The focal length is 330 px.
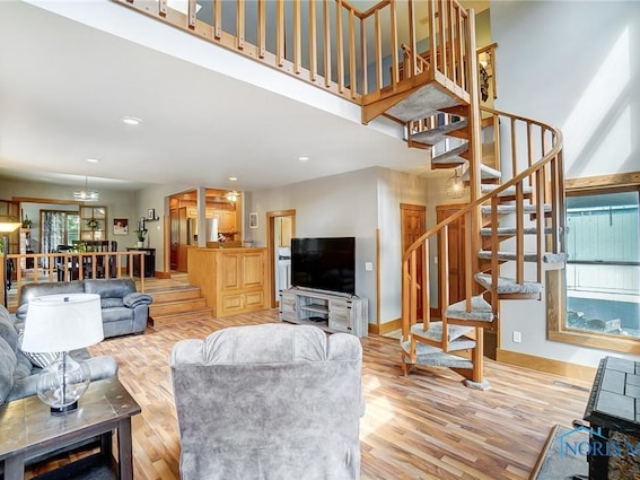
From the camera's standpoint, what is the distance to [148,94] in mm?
2549

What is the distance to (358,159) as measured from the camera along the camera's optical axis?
15.4ft

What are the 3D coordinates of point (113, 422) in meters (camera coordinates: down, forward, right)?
(0.94, 1.67, -1.06)

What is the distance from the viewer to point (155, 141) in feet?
12.3

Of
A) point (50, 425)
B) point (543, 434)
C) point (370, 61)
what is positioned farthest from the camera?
point (370, 61)

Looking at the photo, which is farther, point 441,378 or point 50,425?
point 441,378

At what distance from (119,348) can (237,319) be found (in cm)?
206

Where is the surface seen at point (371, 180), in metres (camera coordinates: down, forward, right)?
(-0.94, 5.14, 0.82)

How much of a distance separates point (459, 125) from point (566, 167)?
1.21 m

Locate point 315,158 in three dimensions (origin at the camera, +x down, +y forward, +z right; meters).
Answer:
(-1.15, 4.60, -0.06)

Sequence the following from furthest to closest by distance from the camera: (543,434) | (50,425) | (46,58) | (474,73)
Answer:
(474,73) → (543,434) → (46,58) → (50,425)

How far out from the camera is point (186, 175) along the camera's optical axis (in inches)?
226

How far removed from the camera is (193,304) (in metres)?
6.18

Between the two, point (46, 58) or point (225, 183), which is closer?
point (46, 58)

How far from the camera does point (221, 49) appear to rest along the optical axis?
2307mm

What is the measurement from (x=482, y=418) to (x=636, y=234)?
2364 mm

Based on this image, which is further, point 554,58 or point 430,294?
point 430,294

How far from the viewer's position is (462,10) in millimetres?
3288

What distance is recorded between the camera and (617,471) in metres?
1.63

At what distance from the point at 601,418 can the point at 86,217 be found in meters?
12.1

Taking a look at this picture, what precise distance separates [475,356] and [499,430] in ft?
2.75

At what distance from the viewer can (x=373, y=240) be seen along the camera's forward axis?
512cm

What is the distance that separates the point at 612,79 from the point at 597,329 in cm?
251
